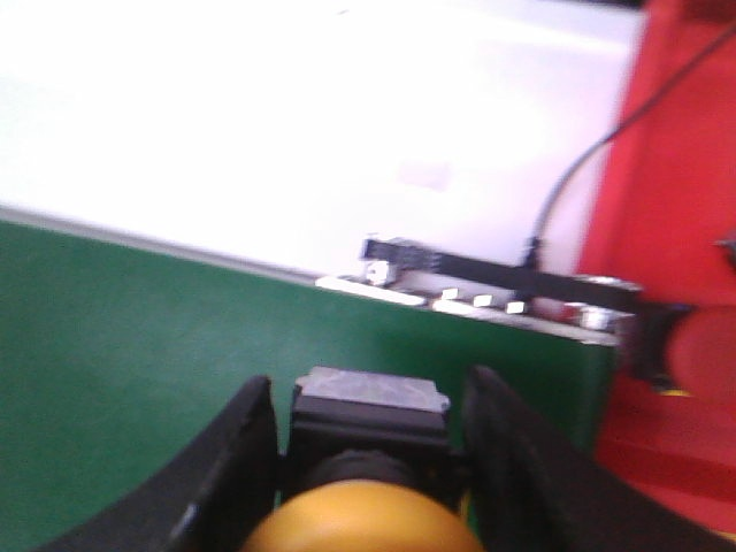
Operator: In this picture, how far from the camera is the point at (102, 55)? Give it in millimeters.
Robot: About 325 mm
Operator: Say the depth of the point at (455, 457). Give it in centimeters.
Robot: About 8 cm
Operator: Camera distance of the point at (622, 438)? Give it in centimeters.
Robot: About 28 cm
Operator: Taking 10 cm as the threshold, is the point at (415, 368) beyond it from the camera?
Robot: Yes
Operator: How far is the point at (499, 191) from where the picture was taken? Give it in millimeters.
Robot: About 300 mm
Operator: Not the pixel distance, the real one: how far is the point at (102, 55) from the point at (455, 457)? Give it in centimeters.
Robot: About 33 cm
